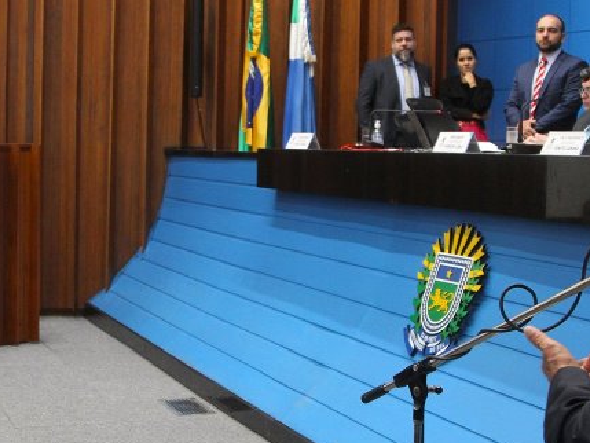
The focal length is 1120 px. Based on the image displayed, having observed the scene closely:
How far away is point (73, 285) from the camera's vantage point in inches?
274

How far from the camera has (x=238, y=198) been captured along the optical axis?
5473 millimetres

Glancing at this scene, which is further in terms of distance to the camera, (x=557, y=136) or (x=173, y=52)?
(x=173, y=52)

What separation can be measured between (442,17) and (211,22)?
1503mm

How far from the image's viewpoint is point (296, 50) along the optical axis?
6965 mm

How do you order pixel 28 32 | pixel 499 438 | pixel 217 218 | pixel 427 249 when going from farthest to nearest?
pixel 28 32 → pixel 217 218 → pixel 427 249 → pixel 499 438

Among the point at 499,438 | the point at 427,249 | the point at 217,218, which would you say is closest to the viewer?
the point at 499,438

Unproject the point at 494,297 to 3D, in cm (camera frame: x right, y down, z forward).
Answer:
(55, 21, 311)

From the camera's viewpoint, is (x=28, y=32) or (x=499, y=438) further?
(x=28, y=32)

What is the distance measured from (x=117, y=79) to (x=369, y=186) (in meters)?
3.49

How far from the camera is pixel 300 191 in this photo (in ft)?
14.9

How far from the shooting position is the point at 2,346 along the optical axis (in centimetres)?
572

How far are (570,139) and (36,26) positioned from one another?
14.8 feet

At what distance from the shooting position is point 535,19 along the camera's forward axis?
855cm

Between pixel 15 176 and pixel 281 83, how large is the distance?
212cm

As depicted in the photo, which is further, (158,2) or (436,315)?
(158,2)

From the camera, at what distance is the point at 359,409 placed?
11.7 feet

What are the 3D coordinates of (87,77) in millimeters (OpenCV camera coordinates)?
(-1293, -895, 6957)

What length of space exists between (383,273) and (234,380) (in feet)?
3.31

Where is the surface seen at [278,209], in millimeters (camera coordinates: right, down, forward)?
(-72, -51, 4891)

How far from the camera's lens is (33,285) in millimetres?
5812

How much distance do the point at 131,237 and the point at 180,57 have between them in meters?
1.18

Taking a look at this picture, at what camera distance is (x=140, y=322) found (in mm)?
5945
